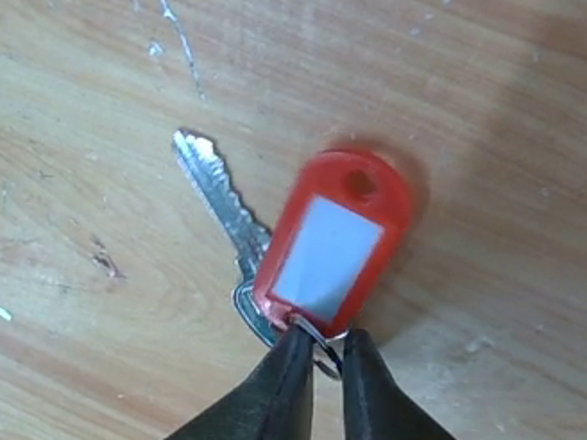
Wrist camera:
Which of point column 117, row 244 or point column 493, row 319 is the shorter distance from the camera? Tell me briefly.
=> Point column 493, row 319 is closest.
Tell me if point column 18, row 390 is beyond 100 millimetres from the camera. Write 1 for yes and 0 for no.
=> 1
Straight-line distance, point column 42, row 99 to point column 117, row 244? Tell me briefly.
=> I'd say 34 millimetres.
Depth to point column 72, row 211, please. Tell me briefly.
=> Estimated at 159 millimetres.
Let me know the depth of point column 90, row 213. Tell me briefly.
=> Roughly 157 millimetres.
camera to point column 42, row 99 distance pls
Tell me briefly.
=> The camera is 146 millimetres from point column 42, row 99.
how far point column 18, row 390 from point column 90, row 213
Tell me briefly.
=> It comes to 76 millimetres.
